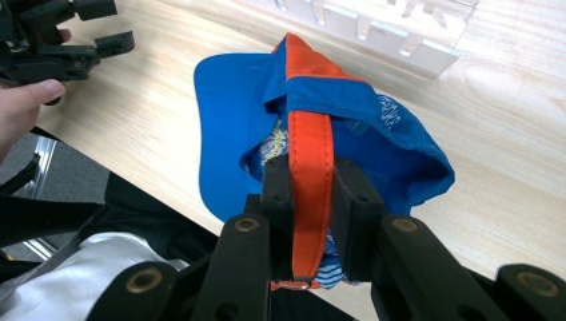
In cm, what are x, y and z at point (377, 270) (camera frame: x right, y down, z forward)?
(2.4, 2.9, 7.5)

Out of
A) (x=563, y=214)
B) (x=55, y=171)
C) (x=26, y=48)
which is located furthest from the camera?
(x=55, y=171)

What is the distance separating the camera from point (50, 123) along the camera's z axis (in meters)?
0.40

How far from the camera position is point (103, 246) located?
379 millimetres

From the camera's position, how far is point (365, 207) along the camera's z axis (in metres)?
0.07

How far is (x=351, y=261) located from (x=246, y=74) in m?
0.26

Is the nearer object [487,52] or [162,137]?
[487,52]

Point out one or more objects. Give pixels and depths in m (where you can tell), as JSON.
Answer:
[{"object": "orange strap", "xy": [310, 134]}, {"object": "blue cap", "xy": [227, 114], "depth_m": 0.313}]

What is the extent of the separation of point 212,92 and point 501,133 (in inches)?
10.83

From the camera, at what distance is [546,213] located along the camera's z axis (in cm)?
24.0

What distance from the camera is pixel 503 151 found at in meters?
0.25

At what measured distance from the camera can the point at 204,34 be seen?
12.60 inches

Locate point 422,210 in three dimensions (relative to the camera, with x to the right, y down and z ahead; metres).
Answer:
(0.129, 0.047, 0.267)

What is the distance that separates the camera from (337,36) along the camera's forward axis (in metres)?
0.28

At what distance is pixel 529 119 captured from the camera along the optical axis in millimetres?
239

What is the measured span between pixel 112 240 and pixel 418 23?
17.46 inches

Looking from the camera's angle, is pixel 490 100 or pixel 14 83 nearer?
pixel 490 100

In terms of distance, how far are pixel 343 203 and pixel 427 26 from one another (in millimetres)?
244
